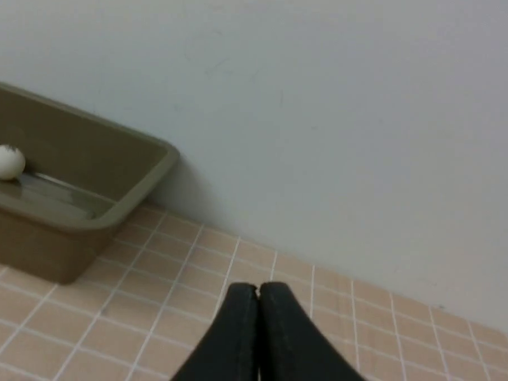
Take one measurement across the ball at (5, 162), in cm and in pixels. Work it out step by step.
True size ~ 4.0 cm
Edges: (0, 178), (11, 145)
Size in pixels = sqrt((11 - 0)**2 + (178 - 145)**2) = 35 px
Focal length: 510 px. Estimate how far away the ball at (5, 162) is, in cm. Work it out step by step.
Depth = focal length * true size / size in pixels = 510 * 4.0 / 35 = 58.3 cm
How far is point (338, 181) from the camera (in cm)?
58.8
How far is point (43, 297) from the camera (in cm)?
44.9
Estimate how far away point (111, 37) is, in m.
0.580
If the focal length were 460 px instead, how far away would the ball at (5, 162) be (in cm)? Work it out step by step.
Depth = focal length * true size / size in pixels = 460 * 4.0 / 35 = 52.6 cm
